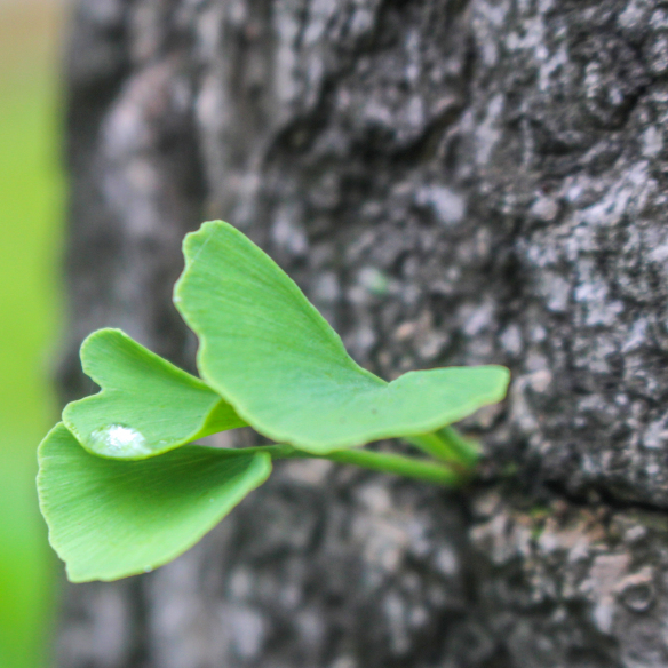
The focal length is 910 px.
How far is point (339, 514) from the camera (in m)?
0.168
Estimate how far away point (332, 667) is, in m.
0.173
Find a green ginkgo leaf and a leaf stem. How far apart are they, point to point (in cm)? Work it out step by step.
Green ginkgo leaf: pixel (303, 357), depth ≈ 9.9 cm
Leaf stem: pixel (379, 464), depth ≈ 11.8 cm
Difference in the image plane ≈ 1.7 cm
Depth difference = 11.8 - 9.9 = 1.9 cm
Straight-line distance = √(difference in the image plane² + depth difference²) = √(1.7² + 1.9²) = 2.5 cm
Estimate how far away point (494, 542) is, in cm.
14.5
